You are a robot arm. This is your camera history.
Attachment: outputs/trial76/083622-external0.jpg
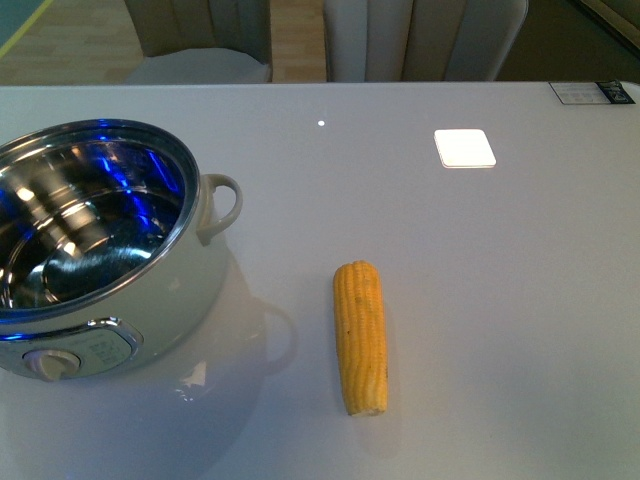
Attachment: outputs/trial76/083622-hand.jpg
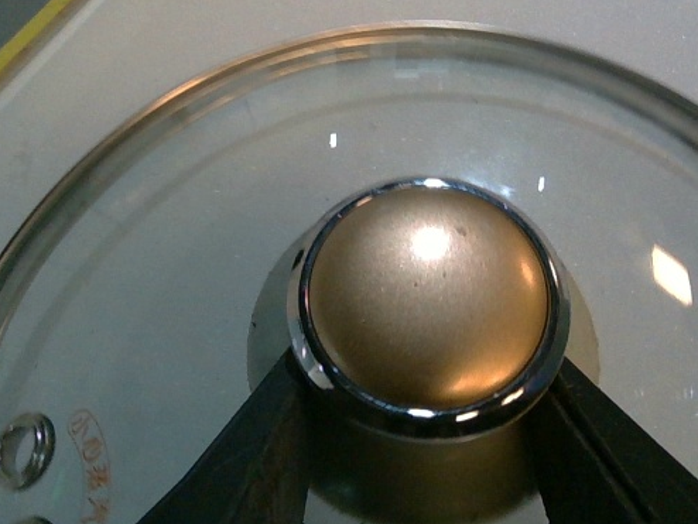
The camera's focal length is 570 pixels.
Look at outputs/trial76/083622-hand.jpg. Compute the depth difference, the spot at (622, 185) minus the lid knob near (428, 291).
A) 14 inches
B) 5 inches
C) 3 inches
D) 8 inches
C
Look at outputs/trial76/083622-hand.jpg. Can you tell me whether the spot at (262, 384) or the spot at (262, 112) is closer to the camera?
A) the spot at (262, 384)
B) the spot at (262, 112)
A
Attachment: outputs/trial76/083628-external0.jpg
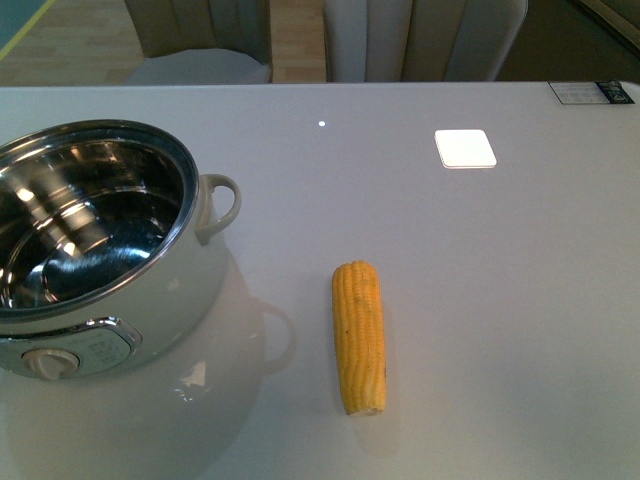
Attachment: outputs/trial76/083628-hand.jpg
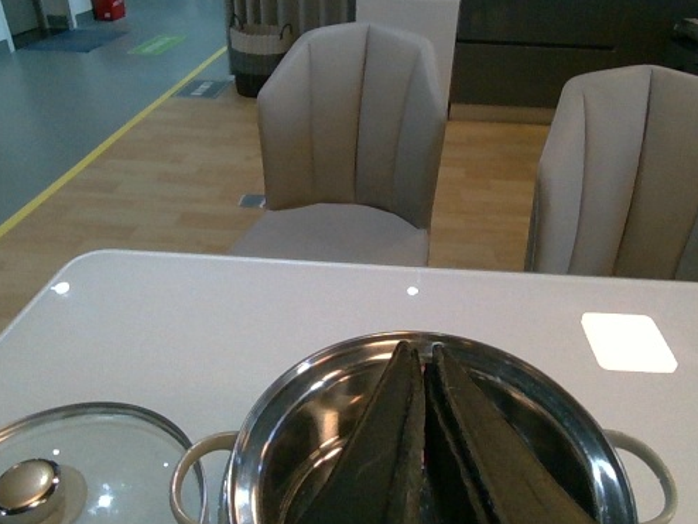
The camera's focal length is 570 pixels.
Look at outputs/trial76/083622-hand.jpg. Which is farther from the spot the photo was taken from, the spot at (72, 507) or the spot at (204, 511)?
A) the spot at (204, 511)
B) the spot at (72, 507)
B
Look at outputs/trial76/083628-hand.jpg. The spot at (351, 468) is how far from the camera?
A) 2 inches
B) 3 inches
B
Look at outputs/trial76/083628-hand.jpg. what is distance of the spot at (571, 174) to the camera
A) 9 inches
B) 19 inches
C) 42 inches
C
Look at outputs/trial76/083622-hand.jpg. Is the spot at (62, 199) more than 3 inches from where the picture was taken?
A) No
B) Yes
B
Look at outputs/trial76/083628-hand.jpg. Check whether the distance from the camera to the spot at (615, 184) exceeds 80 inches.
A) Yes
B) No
B
